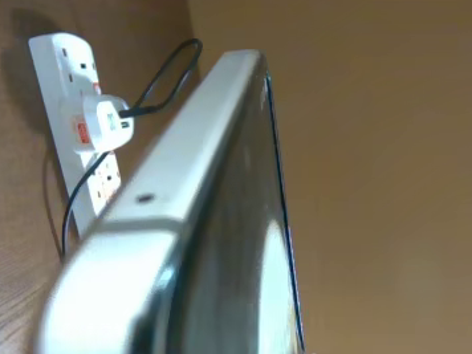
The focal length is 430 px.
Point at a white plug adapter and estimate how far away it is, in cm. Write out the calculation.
Pixel: (92, 131)
Edge pixels: (54, 137), (122, 119)
Size in pixels = √((122 - 54)² + (137 - 119)²) = 70 px
Real size ≈ 6.5 cm
Distance from the camera = focal length · real size / size in pixels = 430 · 6.5 / 70 = 39.9 cm
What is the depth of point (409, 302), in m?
0.790
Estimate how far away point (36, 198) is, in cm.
37.4
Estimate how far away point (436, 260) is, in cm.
75.3
